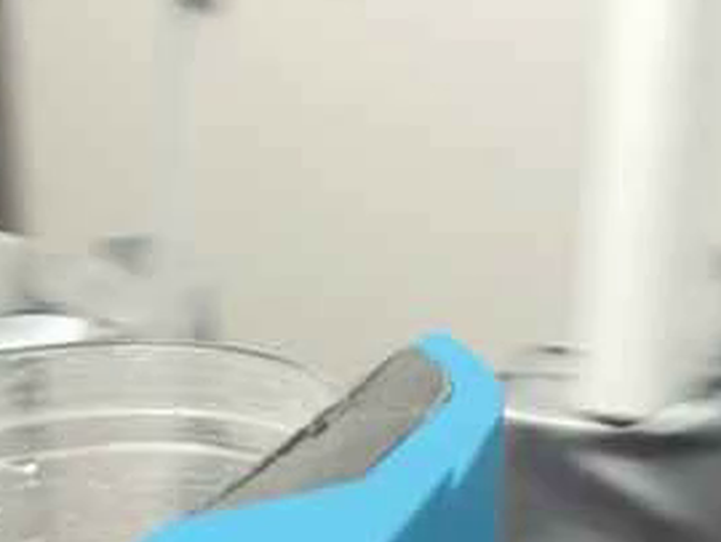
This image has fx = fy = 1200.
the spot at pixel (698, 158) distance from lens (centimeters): 27.0
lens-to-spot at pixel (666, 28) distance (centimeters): 26.8
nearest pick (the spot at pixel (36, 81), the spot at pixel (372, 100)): spot at pixel (372, 100)
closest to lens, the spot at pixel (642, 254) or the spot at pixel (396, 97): spot at pixel (642, 254)
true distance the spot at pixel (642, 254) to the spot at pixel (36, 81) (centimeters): 93.1
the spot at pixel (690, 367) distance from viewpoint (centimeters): 27.4
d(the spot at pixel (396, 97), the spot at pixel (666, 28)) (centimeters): 63.1
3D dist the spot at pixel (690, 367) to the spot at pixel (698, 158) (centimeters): 4.8
